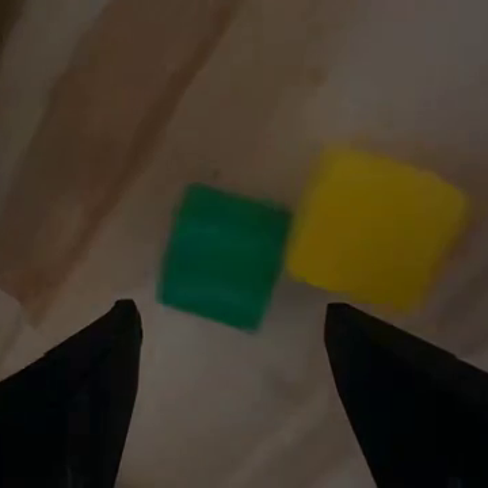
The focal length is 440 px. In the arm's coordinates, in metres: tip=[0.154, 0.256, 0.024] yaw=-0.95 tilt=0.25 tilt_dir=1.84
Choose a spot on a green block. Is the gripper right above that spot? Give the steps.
Green block: at (222, 255)
Spot straight below the gripper: (245, 315)
Offset right in the picture: about -0.006 m
Offset up in the picture: about 0.017 m
Picture right, in the arm's axes = (cos(yaw), sin(yaw)) = (cos(-0.95), sin(-0.95)) = (0.582, -0.813)
Picture up, in the arm's axes = (-sin(yaw), cos(yaw)) = (0.813, 0.582)
Move = offset right * picture right + offset up * picture up = -0.006 * (0.582, -0.813) + 0.017 * (0.813, 0.582) = (0.010, 0.015) m
New position = tip + move = (0.154, 0.256) + (0.010, 0.015) = (0.164, 0.271) m
Length of the move = sqrt(0.010^2 + 0.015^2) = 0.018 m
Lined up (within 0.02 m)? 0.018 < 0.02, so yes
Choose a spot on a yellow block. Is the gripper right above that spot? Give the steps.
Yellow block: at (376, 227)
Spot straight below the gripper: (245, 315)
Offset right in the picture: about 0.028 m
Offset up in the picture: about 0.028 m
Picture right, in the arm's axes = (cos(yaw), sin(yaw)) = (cos(-0.95), sin(-0.95)) = (0.582, -0.813)
Picture up, in the arm's axes = (-sin(yaw), cos(yaw)) = (0.813, 0.582)
Move = offset right * picture right + offset up * picture up = 0.028 * (0.582, -0.813) + 0.028 * (0.813, 0.582) = (0.039, -0.006) m
New position = tip + move = (0.154, 0.256) + (0.039, -0.006) = (0.193, 0.250) m
Length of the move = sqrt(0.039^2 + (-0.006)^2) = 0.039 m
Lined up (within 0.02 m)? 0.039 >= 0.02, so no
